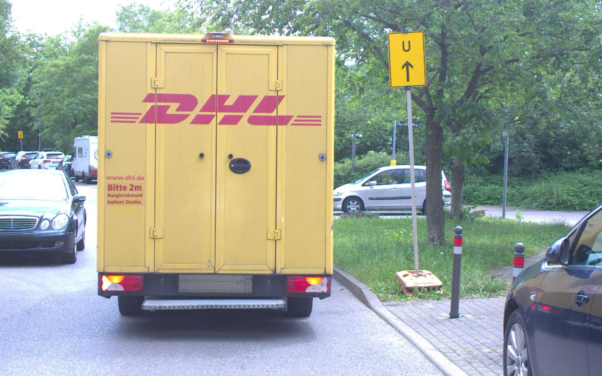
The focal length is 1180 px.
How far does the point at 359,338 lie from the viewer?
10.5m

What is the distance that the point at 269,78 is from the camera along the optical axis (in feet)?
33.2

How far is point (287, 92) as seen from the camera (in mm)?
10166

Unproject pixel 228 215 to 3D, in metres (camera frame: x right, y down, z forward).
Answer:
(-0.62, 0.23, 10.11)

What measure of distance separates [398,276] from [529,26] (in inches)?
174

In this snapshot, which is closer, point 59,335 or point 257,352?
point 257,352

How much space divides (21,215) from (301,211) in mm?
8604

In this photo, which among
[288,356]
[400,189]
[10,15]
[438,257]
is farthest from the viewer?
[10,15]

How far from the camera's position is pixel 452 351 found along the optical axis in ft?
31.6

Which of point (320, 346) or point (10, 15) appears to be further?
point (10, 15)

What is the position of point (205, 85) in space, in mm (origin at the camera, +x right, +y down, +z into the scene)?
(-819, -871, 10087)

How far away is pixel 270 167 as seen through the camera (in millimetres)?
10167

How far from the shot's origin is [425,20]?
1650cm

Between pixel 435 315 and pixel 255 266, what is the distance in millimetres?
2470

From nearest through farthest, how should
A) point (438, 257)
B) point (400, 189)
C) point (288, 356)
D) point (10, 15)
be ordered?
point (288, 356) < point (438, 257) < point (400, 189) < point (10, 15)

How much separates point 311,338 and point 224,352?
1036 mm

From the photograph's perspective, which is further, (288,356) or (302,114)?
(302,114)

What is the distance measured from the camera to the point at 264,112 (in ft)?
33.2

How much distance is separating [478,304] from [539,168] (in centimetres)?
2901

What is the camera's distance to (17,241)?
17.6m

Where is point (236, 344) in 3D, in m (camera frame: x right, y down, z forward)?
(-0.56, 1.34, 10.15)

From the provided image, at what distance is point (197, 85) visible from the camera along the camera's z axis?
10076mm

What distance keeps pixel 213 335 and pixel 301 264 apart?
1.07 metres
